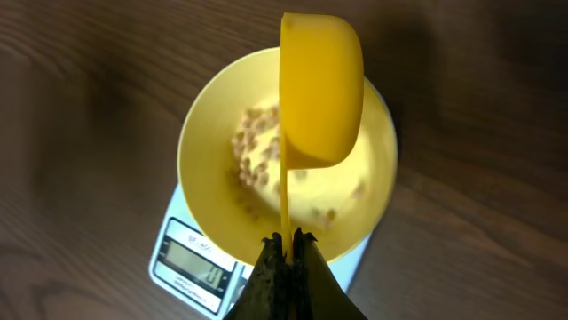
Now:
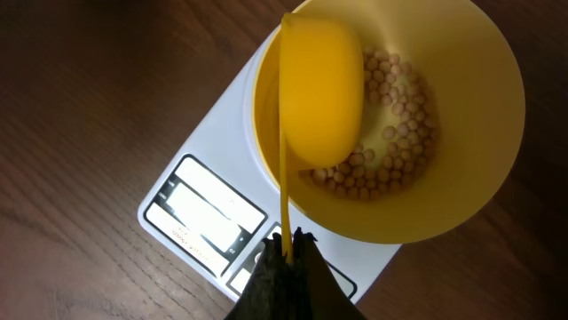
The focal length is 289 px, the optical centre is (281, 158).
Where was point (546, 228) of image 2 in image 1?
[523, 210]
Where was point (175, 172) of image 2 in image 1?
[166, 233]
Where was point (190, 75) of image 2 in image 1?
[169, 153]
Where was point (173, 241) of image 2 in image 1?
[177, 289]
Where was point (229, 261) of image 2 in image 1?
[220, 299]
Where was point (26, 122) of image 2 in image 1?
[73, 218]
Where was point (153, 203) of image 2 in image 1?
[157, 261]
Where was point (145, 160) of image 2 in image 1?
[151, 227]
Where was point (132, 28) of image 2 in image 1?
[125, 130]
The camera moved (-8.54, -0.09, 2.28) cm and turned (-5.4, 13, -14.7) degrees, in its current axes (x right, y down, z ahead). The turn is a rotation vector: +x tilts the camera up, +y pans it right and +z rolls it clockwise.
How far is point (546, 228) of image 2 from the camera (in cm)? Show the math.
Same point in image 1: (523, 210)
Lens distortion: small
Without the rotation = (523, 210) rotated by (5.4, -13, 14.7) degrees = (411, 220)
Parallax in x = 411 - 546 = -135 px
Pixels from centre = 411 - 281 = 130 px
Depth = (focal length * move right - pixels from centre * move ahead) / parallax = (289 * (-8.54) - 130 * 2.28) / (-135) = (-2468.06 - 296.4) / (-135) = -2764.46 / (-135) = 20.5 cm
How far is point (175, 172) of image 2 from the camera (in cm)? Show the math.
Same point in image 1: (166, 233)
Lens distortion: small
Without the rotation = (166, 233) rotated by (5.4, -13, 14.7) degrees = (70, 169)
Parallax in x = 70 - 175 = -105 px
Pixels from centre = 70 - 281 = -211 px
Depth = (focal length * move right - pixels from centre * move ahead) / parallax = (289 * (-8.54) - (-211) * 2.28) / (-105) = (-2468.06 - (-481.08)) / (-105) = -1986.98 / (-105) = 18.9 cm
